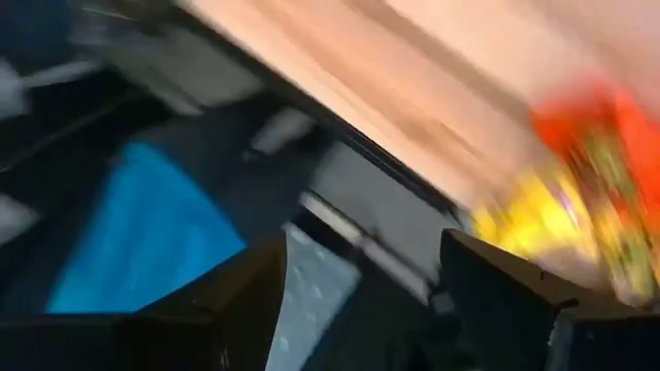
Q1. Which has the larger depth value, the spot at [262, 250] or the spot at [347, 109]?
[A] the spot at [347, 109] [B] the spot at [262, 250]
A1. A

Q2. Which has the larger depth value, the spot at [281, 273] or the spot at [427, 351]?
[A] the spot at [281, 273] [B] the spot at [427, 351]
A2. B

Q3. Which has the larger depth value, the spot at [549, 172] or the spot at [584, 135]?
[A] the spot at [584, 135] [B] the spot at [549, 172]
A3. B

